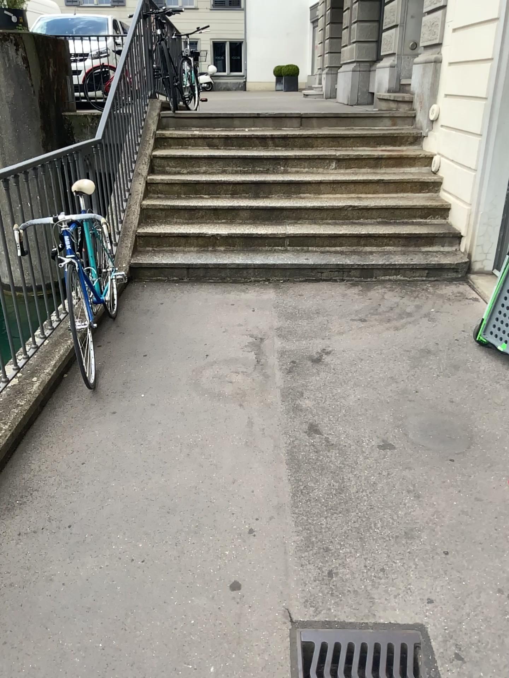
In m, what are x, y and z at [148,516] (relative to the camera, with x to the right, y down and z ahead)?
(-0.40, 0.71, 2.17)

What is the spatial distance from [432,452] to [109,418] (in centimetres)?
155

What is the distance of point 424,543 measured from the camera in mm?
2053

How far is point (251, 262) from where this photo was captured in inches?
189

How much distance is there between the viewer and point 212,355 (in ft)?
11.4

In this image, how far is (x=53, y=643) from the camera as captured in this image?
169 centimetres

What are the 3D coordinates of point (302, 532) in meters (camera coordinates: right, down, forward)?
(0.18, 0.75, 2.11)

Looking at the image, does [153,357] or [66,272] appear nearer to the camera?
[66,272]

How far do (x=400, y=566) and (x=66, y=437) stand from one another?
158 centimetres

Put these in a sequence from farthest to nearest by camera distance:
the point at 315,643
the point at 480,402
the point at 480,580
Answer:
the point at 480,402 > the point at 480,580 > the point at 315,643

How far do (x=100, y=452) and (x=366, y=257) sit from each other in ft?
10.3

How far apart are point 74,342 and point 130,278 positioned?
1.61 m

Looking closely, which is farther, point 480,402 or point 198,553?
point 480,402

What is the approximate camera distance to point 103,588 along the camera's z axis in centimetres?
187

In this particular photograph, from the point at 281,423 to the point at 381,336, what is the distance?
1.21 meters

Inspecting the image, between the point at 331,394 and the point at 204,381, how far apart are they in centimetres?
71

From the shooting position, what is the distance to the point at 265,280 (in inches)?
184

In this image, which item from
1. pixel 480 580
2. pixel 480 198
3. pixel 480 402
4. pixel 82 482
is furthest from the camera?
pixel 480 198

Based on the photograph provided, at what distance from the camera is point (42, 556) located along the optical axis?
1989 mm

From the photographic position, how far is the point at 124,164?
4.66 m

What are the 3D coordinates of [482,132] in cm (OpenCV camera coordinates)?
(178, -155, 438)

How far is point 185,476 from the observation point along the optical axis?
7.87 feet

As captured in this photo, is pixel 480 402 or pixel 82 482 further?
pixel 480 402
